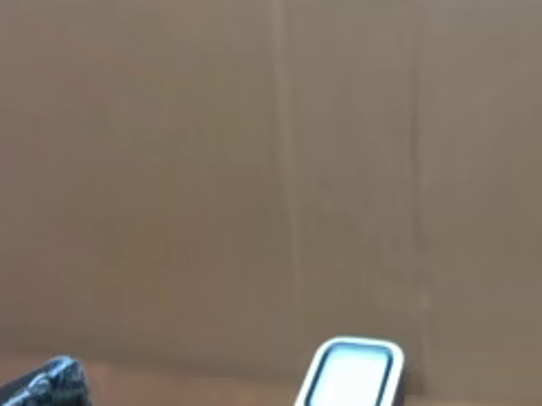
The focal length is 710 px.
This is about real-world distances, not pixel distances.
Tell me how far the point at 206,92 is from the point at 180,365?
0.34 meters

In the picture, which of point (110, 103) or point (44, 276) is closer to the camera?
point (110, 103)

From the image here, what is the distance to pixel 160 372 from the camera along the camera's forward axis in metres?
0.90

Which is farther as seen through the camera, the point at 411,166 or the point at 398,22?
the point at 411,166

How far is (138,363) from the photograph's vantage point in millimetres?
927

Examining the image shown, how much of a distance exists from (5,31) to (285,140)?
0.34 meters

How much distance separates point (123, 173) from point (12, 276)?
23.1cm

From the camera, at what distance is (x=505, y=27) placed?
0.61 meters

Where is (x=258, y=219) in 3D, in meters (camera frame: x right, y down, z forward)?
(-0.008, 0.016, 0.791)

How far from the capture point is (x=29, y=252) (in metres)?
0.95

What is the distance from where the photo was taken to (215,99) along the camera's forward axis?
2.503 ft

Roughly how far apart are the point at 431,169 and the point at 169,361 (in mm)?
412

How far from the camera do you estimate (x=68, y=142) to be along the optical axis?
86.4cm

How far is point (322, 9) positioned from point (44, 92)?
1.139 ft

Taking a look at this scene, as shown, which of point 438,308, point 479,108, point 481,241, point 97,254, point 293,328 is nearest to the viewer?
point 479,108

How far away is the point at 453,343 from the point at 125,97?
0.44 m

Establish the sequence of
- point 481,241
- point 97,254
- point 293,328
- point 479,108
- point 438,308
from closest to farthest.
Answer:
1. point 479,108
2. point 481,241
3. point 438,308
4. point 293,328
5. point 97,254

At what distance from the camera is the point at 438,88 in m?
0.65

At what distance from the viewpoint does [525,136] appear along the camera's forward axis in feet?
2.08

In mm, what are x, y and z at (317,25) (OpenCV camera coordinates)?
(46, -173, 685)

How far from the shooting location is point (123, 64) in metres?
0.80

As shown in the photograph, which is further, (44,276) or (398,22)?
(44,276)

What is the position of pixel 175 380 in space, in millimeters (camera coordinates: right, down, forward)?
(-101, 202, 877)
